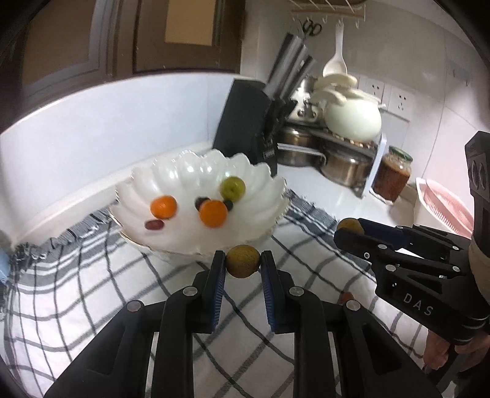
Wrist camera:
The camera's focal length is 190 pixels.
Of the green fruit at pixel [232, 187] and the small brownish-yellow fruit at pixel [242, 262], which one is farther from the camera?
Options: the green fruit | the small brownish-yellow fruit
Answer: the green fruit
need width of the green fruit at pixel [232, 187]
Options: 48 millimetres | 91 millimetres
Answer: 48 millimetres
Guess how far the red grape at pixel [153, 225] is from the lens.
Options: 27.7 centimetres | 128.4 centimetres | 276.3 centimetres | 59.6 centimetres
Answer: 27.7 centimetres
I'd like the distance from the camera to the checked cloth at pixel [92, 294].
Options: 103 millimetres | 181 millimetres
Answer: 181 millimetres
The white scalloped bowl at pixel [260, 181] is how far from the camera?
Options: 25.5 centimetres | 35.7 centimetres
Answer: 35.7 centimetres
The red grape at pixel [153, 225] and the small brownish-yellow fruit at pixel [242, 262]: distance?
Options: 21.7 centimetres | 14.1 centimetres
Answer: 21.7 centimetres
